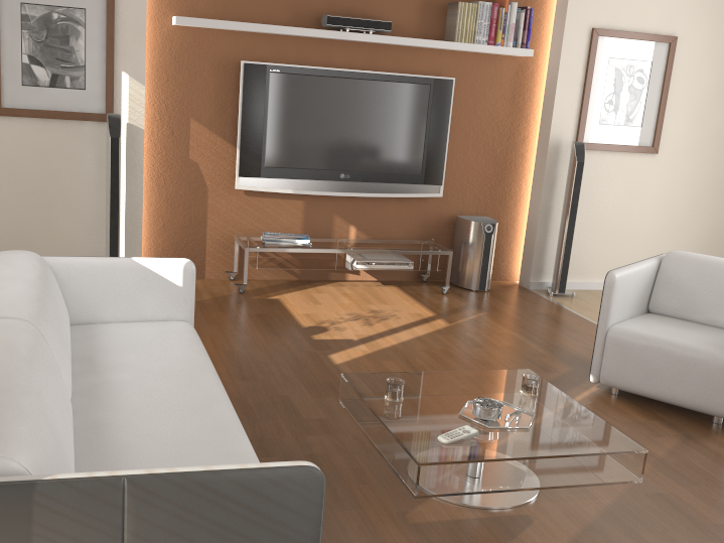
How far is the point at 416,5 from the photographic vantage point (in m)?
6.54

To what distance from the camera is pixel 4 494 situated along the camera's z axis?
6.02 feet

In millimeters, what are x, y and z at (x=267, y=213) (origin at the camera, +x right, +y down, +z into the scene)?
(-694, -426, 6552)

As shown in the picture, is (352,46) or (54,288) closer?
(54,288)

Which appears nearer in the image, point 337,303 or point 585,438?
point 585,438

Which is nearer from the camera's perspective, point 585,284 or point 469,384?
point 469,384

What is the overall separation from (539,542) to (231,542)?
147 cm

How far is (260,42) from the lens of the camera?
6.26 metres

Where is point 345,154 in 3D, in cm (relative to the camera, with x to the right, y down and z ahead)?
(-12, -85, 654)

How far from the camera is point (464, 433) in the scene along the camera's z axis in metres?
3.20

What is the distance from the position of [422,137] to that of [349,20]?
1009 mm

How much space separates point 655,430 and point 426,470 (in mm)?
1603

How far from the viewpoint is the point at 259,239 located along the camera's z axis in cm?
638

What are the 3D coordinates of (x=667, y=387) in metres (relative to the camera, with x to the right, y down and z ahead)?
(1.52, 0.58, 4.48)

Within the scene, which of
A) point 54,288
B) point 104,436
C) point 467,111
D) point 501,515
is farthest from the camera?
point 467,111

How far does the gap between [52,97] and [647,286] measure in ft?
12.5

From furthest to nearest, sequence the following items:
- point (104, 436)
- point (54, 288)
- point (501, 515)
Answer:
1. point (54, 288)
2. point (501, 515)
3. point (104, 436)

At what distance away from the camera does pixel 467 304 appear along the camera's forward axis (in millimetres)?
6416

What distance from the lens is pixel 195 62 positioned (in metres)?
6.15

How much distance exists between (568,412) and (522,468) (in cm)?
40

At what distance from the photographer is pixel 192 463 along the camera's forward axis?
2.63 m

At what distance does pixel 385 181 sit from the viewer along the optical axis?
6.68 metres

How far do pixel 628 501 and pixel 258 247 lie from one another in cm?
337
